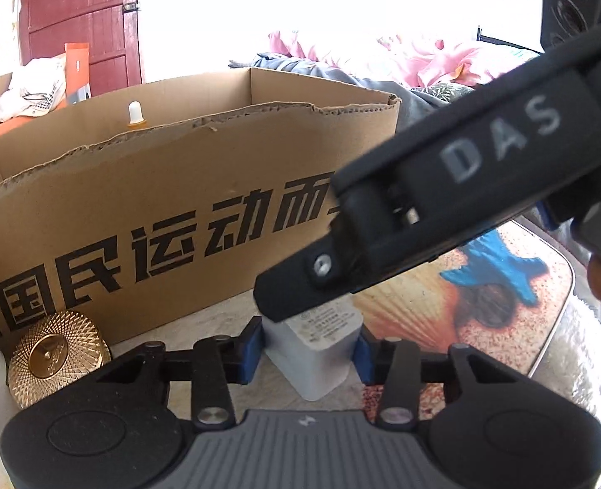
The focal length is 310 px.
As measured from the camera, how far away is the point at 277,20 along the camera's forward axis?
5.733ft

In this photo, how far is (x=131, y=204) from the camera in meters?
0.122

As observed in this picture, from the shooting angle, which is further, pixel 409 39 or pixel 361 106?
pixel 409 39

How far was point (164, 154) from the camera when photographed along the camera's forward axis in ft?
0.389

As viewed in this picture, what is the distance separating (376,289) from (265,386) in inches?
3.84

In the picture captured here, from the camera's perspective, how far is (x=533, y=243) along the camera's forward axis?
254mm

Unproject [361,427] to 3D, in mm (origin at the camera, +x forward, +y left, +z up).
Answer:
(56, -13, -38)

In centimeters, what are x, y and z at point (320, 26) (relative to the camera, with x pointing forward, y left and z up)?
(190.3, -14.0, 160.6)

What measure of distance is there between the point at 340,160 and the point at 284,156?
0.039m

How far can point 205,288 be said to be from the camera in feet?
0.577

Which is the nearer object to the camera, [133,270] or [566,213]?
[566,213]

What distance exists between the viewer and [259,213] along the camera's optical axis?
168 mm

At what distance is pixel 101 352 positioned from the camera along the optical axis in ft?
0.344

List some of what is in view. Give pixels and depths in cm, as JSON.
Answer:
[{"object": "gold patterned lid", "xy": [55, 353], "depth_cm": 9.8}, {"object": "white plug-in charger", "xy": [315, 342], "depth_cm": 11.0}]

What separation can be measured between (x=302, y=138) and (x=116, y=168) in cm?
9.0

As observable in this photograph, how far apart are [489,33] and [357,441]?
2735 millimetres

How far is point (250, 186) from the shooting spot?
0.504 ft

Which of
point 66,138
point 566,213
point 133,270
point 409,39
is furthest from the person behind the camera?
point 409,39
